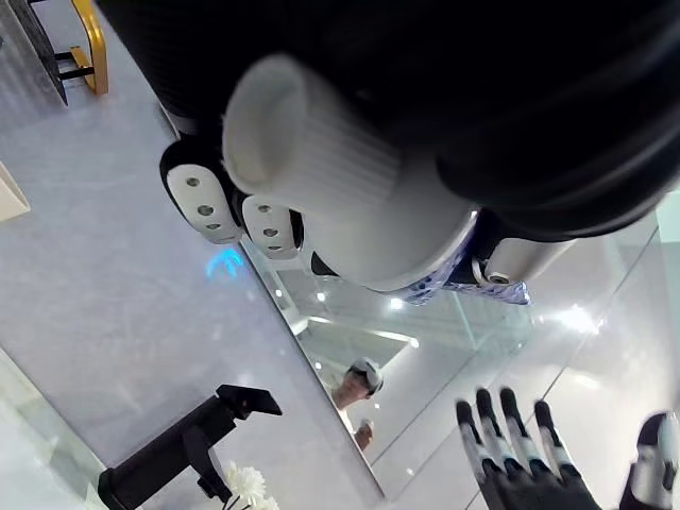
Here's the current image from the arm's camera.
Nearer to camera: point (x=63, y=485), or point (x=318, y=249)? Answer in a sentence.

Depth-wise, of point (x=63, y=485) and point (x=318, y=249), the nearer is point (x=318, y=249).

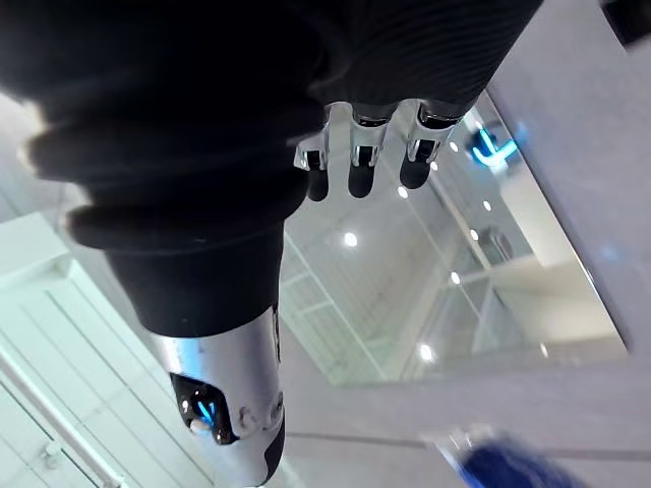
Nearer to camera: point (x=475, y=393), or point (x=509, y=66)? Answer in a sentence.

Depth-wise, of point (x=475, y=393) and point (x=509, y=66), the nearer is point (x=509, y=66).

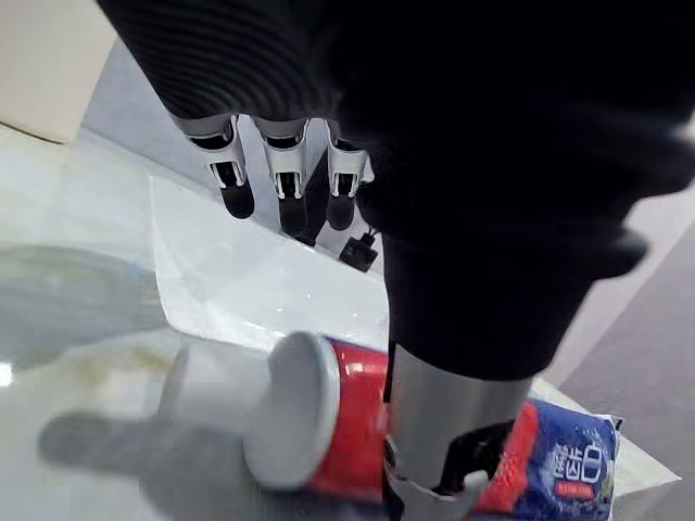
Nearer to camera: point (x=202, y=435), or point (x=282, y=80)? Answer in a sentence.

Depth-wise, of point (x=202, y=435) and point (x=282, y=80), the nearer is point (x=282, y=80).

